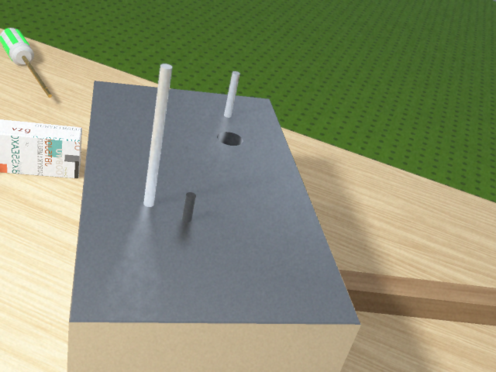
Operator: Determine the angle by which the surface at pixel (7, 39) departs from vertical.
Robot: about 38°
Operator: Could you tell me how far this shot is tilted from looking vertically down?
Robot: about 56°
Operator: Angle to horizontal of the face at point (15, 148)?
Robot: about 90°
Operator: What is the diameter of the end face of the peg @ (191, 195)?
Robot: about 0.4 cm
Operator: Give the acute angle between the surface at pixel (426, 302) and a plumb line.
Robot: about 1°
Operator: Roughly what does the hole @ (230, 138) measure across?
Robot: about 1.5 cm
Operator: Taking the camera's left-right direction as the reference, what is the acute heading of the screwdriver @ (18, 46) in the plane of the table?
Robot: about 57°
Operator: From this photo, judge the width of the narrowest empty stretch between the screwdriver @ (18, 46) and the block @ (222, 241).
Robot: about 9.8 cm
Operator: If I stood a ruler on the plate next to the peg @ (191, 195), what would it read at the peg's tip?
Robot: about 1.3 cm
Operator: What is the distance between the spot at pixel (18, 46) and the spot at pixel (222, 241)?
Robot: about 33.1 cm
